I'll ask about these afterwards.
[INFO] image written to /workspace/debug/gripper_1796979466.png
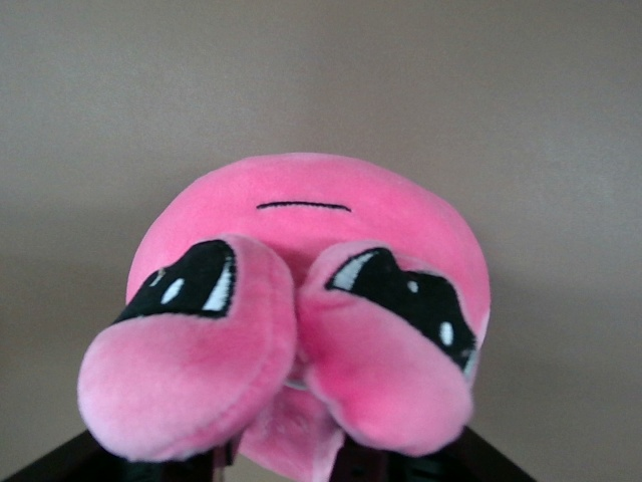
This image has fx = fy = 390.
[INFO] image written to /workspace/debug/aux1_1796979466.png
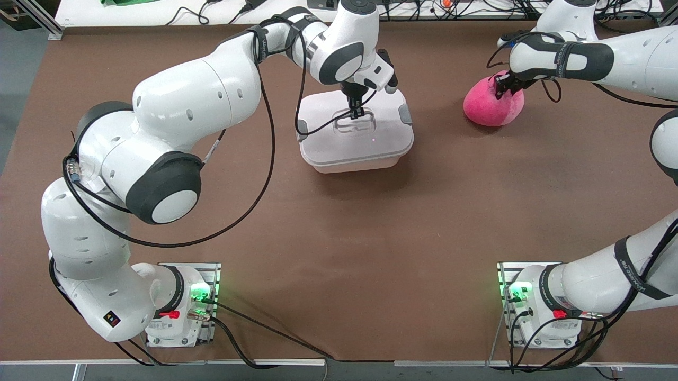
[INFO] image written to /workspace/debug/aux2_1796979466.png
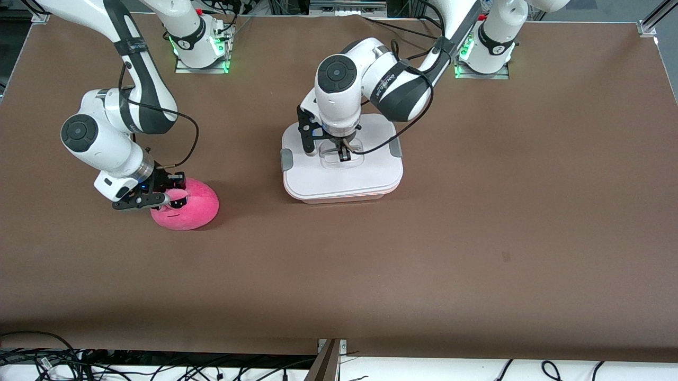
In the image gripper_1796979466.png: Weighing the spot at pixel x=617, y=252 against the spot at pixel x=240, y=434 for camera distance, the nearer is the spot at pixel x=240, y=434.
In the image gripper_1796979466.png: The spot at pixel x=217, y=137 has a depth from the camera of 25.8 cm.
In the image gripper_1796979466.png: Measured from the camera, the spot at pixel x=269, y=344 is 8.2 cm away.
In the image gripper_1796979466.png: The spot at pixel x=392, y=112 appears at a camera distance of 25.4 cm.
